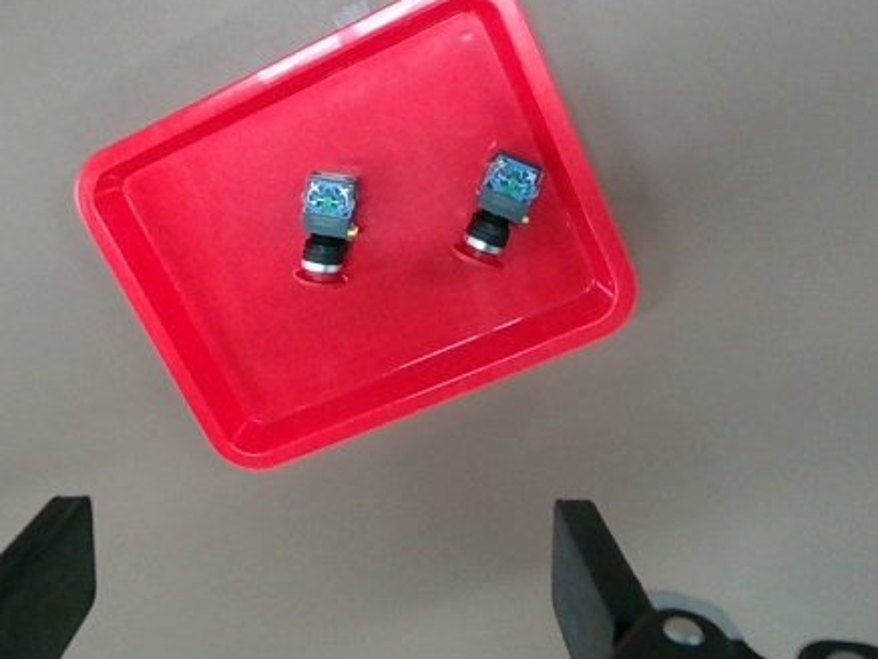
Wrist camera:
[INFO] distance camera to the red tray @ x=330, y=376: 59 cm
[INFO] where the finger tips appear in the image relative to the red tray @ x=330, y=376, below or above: below
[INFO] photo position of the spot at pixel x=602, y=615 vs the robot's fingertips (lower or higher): lower
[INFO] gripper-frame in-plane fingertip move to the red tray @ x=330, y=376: left 2 cm, down 9 cm
